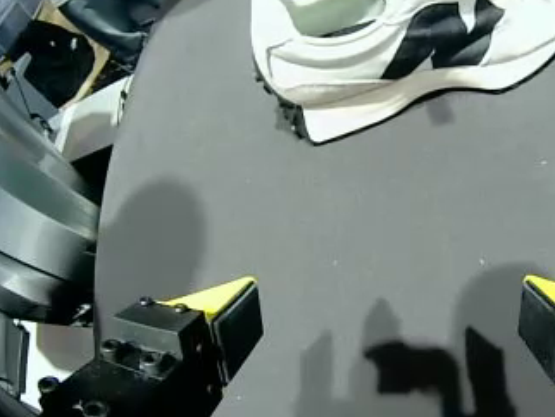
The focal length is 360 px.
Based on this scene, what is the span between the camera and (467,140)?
0.239 meters

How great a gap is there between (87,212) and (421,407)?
672mm

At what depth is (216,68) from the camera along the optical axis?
0.386 meters

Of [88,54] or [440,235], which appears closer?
[440,235]

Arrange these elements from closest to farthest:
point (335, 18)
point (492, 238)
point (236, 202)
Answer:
1. point (492, 238)
2. point (335, 18)
3. point (236, 202)

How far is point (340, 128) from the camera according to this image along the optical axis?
27.8 centimetres

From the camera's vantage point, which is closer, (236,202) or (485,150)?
(485,150)

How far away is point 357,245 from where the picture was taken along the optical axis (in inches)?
9.78

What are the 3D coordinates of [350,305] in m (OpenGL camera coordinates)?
(0.046, -0.065, -0.236)

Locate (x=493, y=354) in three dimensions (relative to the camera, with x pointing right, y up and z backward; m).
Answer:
(0.124, -0.096, -0.185)

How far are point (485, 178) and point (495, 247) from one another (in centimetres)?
5.1

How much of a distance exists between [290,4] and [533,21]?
188 millimetres

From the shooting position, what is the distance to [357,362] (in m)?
0.220

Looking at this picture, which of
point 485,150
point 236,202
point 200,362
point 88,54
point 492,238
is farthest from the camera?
point 88,54

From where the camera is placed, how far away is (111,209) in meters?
0.371

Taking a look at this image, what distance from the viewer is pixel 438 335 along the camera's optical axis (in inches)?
8.04

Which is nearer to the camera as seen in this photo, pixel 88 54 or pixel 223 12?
pixel 223 12

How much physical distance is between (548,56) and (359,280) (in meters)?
0.233

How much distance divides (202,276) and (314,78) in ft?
0.578

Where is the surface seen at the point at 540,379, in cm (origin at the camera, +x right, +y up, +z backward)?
(14.8, -11.5, -16.5)

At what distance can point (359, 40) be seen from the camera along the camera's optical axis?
0.209 meters

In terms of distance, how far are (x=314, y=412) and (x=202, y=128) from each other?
0.882 feet

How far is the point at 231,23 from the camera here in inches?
16.23
